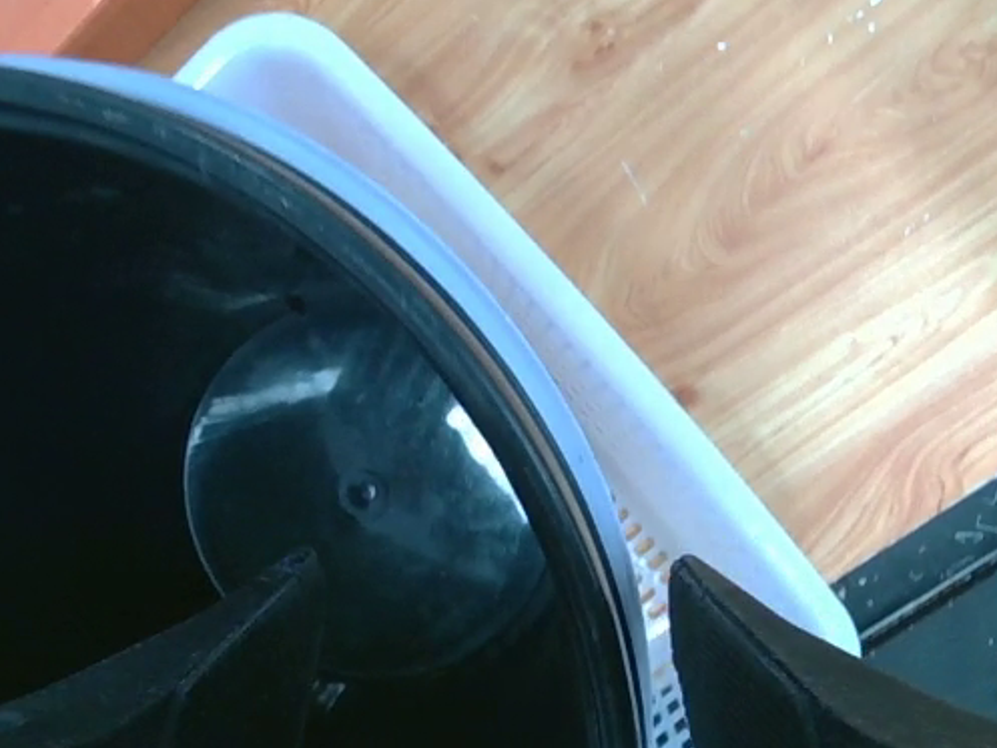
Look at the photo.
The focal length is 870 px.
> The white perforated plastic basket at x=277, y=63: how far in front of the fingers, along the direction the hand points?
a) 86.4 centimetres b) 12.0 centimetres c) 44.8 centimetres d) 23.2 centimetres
d) 23.2 centimetres
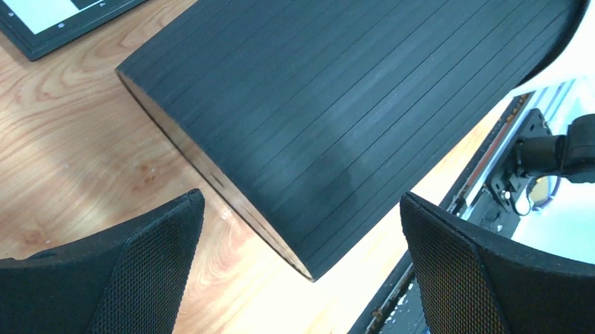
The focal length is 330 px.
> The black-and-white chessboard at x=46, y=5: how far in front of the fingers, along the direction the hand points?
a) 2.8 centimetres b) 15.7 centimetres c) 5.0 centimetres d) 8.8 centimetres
b) 15.7 centimetres
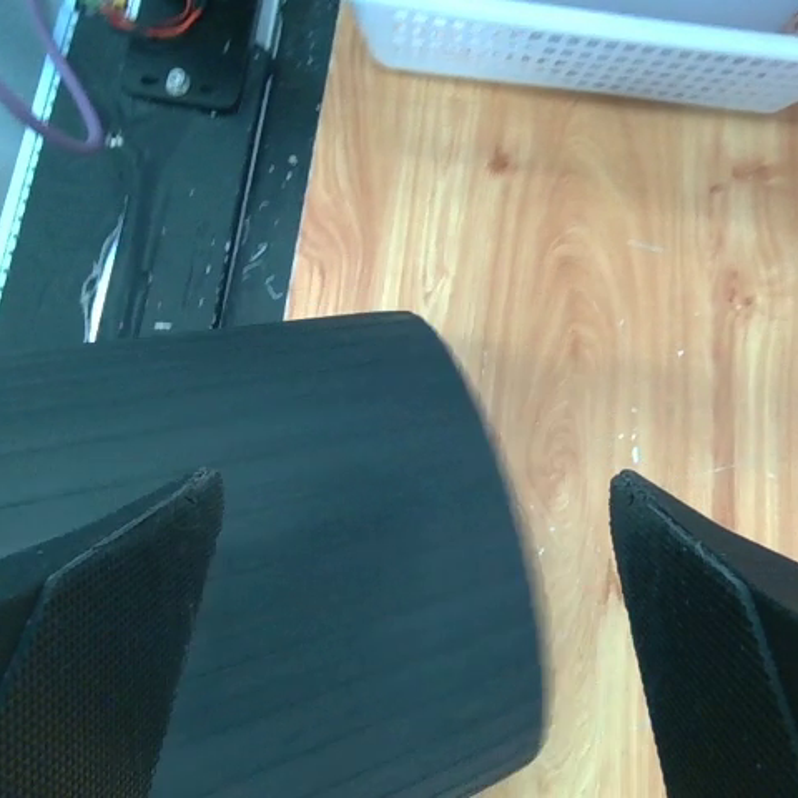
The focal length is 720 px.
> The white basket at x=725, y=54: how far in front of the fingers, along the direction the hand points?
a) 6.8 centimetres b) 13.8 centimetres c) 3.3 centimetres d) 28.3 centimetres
d) 28.3 centimetres
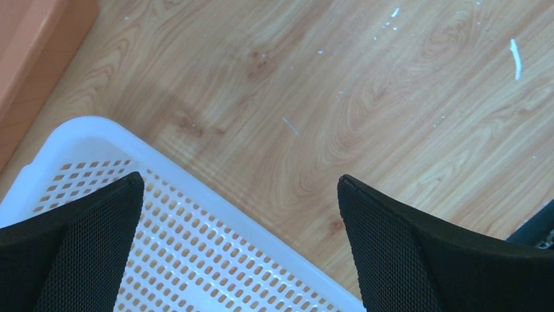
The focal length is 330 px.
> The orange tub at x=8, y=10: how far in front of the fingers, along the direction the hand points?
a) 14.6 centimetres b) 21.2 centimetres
b) 21.2 centimetres
